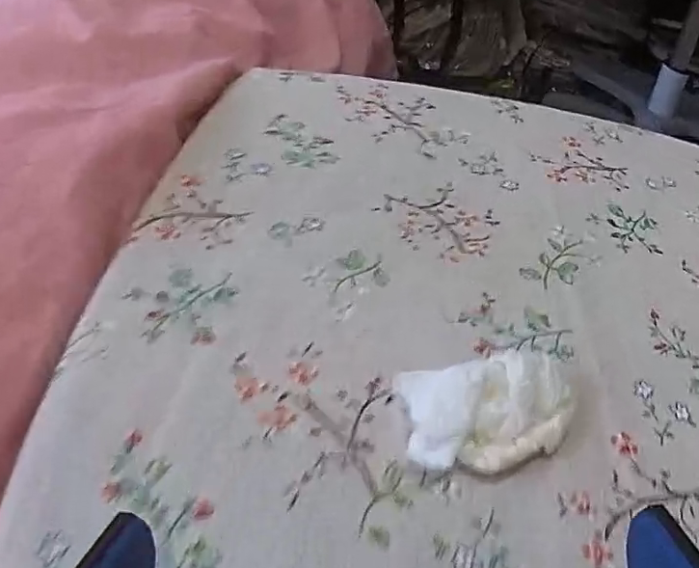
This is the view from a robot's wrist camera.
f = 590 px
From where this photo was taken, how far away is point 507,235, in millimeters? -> 265 mm
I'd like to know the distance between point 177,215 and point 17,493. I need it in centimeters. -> 13.9 cm
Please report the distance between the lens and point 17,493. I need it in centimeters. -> 16.1 cm
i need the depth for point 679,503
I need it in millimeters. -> 174 mm
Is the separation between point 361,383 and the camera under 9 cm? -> Nope
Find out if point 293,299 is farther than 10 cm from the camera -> Yep
